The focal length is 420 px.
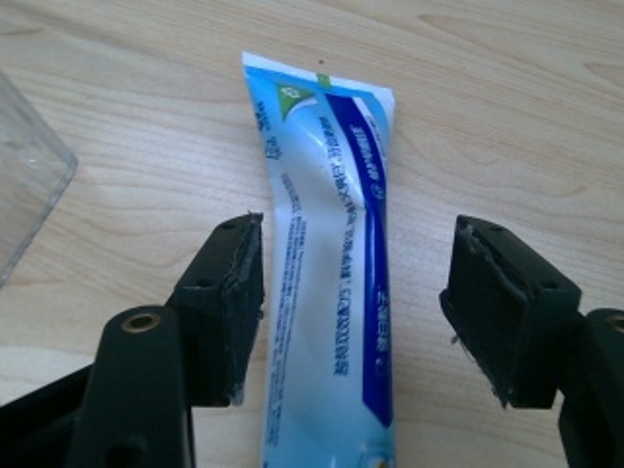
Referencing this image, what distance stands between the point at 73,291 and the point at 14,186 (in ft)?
0.127

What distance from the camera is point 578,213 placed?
0.522 feet

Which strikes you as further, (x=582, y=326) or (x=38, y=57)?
(x=38, y=57)

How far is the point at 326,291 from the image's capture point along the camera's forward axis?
0.118 metres

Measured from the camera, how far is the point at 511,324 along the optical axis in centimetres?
7.5

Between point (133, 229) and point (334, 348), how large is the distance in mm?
89

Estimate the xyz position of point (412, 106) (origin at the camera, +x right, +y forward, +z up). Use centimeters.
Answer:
(4.1, 17.3, 5.3)

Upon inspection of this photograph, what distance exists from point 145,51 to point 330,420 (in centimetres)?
16.3

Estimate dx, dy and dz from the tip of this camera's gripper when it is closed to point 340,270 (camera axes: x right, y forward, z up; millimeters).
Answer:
(-4, 5, -1)

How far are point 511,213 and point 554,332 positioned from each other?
0.319 feet

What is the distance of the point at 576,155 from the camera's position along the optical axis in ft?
0.550

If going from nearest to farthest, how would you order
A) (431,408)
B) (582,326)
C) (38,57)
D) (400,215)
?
(582,326)
(431,408)
(400,215)
(38,57)

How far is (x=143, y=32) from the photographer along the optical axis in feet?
0.600

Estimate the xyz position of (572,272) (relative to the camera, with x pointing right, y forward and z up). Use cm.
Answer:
(9.5, 15.2, -1.4)

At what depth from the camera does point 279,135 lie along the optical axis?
132 millimetres

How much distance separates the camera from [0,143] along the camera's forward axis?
0.410 feet

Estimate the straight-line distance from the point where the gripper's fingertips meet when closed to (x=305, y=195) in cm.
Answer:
3.2

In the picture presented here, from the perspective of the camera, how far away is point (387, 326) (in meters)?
0.109

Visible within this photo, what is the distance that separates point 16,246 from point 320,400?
0.117 meters

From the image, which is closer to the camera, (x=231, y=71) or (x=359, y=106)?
(x=359, y=106)

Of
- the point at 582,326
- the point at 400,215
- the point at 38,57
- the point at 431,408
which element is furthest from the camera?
the point at 38,57

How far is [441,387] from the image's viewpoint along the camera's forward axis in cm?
13.8

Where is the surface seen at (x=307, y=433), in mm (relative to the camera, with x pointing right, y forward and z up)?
(-1, 108, -51)

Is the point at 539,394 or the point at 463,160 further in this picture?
the point at 463,160

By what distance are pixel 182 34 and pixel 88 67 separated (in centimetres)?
4.1

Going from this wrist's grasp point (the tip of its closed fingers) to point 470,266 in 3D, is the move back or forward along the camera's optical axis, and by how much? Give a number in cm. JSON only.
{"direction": "back", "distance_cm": 2.1}

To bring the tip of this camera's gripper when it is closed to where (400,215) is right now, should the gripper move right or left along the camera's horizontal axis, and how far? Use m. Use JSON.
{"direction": "right", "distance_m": 0.022}
